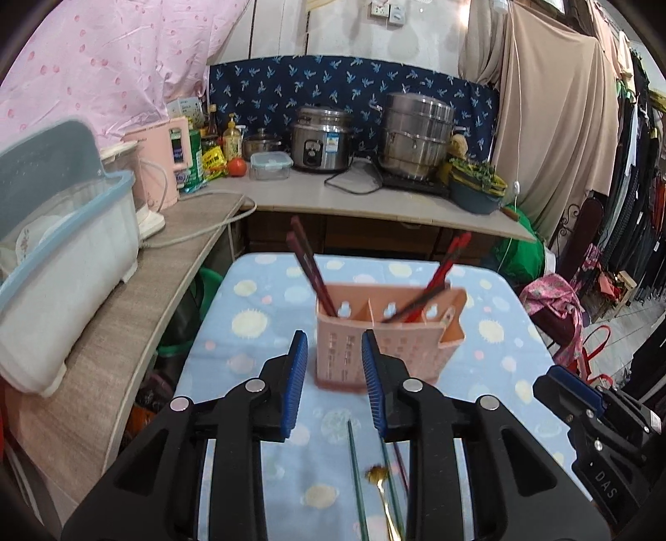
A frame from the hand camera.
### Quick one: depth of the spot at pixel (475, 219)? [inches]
31.5in

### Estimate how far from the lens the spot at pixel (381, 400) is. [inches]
3.0in

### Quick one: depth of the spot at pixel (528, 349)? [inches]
15.2in

